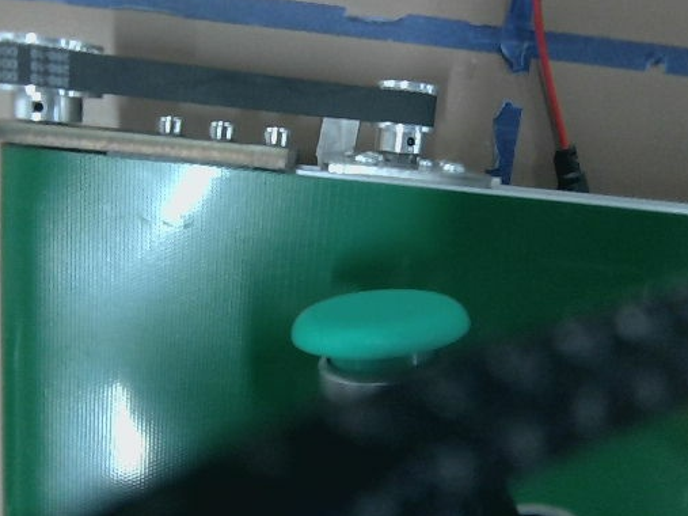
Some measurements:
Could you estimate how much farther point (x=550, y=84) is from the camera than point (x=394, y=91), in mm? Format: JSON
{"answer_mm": 40}

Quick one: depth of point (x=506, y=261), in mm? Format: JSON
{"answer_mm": 172}

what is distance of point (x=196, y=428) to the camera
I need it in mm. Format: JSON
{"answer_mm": 181}

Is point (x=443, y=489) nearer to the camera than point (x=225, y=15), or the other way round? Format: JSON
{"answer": "point (x=443, y=489)"}

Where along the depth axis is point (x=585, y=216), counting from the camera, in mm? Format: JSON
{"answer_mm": 170}

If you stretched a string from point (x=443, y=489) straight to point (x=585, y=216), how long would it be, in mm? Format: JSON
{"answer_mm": 85}

